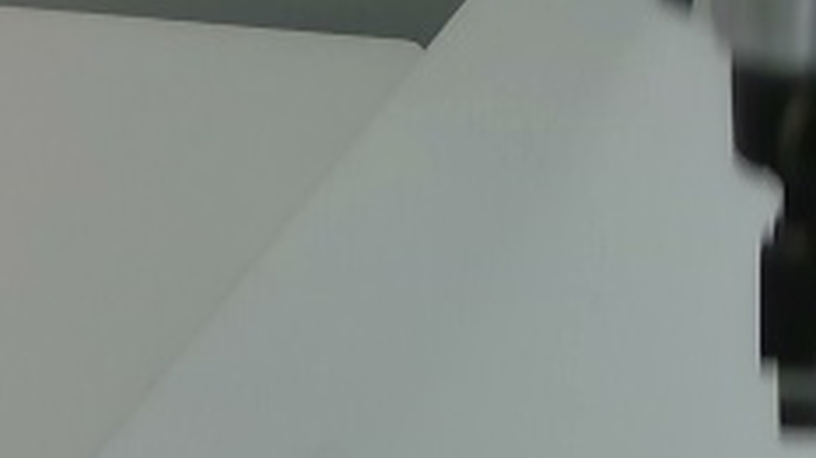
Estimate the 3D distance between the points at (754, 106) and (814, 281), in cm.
7.7
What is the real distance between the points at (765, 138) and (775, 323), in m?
0.076
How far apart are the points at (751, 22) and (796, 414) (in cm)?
16.9
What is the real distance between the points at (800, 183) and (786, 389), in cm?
8.9
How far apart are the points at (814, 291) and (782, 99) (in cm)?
7.9
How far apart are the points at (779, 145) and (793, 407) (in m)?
0.113
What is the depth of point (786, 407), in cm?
91.5
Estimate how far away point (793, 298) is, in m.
0.871
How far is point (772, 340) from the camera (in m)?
0.881
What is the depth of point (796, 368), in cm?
88.3
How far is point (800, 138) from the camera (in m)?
0.867
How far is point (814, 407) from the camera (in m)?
0.910
